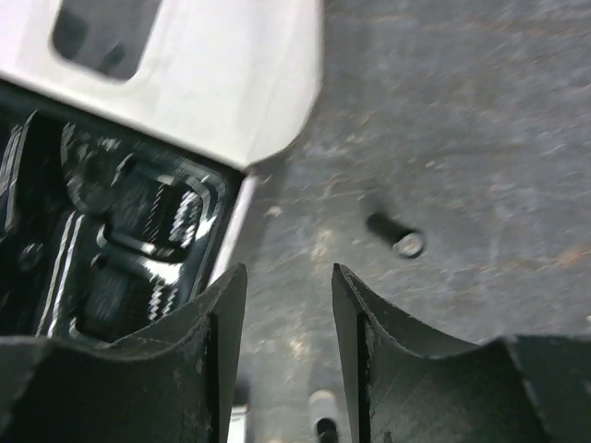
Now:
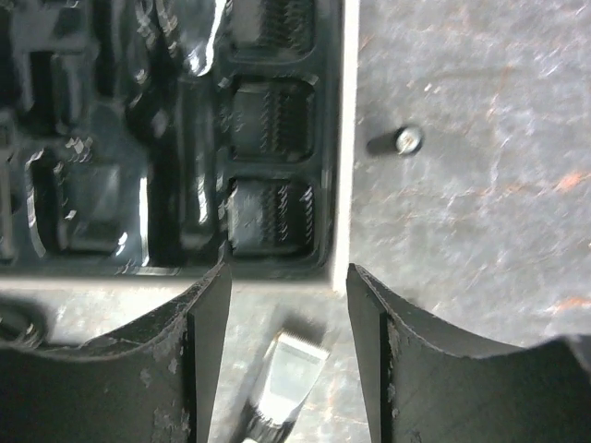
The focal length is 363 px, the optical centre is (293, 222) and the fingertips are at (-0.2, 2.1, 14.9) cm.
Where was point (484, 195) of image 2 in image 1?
[483, 270]
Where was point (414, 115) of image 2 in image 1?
[415, 192]
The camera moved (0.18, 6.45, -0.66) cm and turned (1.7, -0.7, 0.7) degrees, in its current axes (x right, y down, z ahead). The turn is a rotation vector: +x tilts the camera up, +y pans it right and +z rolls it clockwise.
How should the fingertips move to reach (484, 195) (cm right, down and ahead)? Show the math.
In image 1: (483, 270)
Lens distortion: small
Without the rotation = (483, 270) rotated by (-1.7, 0.7, -0.7) degrees = (490, 279)
Shift in y = 279 - 195 = 84 px
Pixels from centre = 279 - 222 = 57 px
Depth = (focal length × move down - pixels from centre × move ahead) / shift = (363 × 6.45 - 57 × (-0.66)) / 84 = (2341.35 - (-37.62)) / 84 = 2378.97 / 84 = 28.3 cm
Right of the camera = (x - centre x) × depth / focal length = (484 - 293) × 28.3 / 363 = 14.9 cm
Down from the camera = (y - centre y) × depth / focal length = (195 - 222) × 28.3 / 363 = -2.1 cm
Offset = (right, down, depth) - fingertips = (14.9, -2.1, 28.3) - (-0.2, 2.1, 14.9) = (15.1, -4.2, 13.4) cm
Would closing now pinch that exact spot? no
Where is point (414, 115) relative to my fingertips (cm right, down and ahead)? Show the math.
In image 1: (415, 192)
Lens distortion: small
Without the rotation = (415, 192) rotated by (-1.7, 0.7, -0.7) degrees = (419, 201)
Shift in y = 201 - 115 = 86 px
Pixels from centre = 201 - 222 = -21 px
Depth = (focal length × move down - pixels from centre × move ahead) / shift = (363 × 6.45 - (-21) × (-0.66)) / 86 = (2341.35 - 13.86) / 86 = 2327.49 / 86 = 27.1 cm
Right of the camera = (x - centre x) × depth / focal length = (414 - 293) × 27.1 / 363 = 9.0 cm
Down from the camera = (y - centre y) × depth / focal length = (115 - 222) × 27.1 / 363 = -8.0 cm
Offset = (right, down, depth) - fingertips = (9.0, -8.0, 27.1) - (-0.2, 2.1, 14.9) = (9.2, -10.1, 12.2) cm
Would closing now pinch that exact spot? no
